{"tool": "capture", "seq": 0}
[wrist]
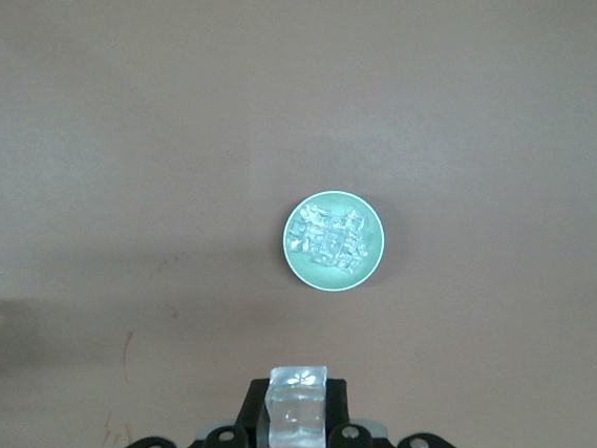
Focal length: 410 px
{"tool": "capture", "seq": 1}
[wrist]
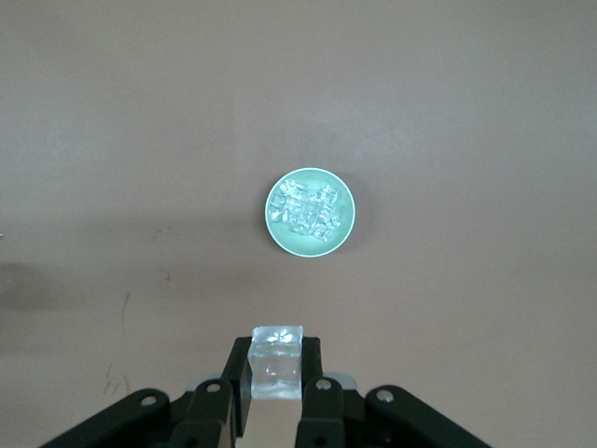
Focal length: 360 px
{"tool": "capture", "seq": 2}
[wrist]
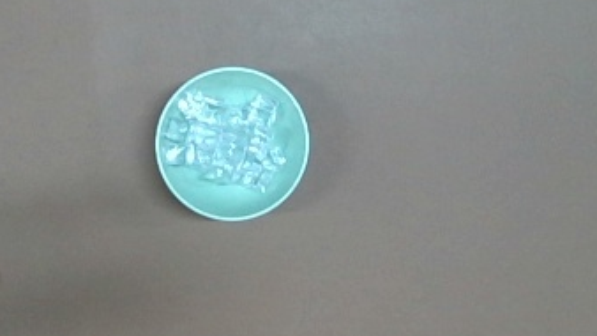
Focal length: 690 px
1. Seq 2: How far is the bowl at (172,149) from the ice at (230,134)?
55 mm.
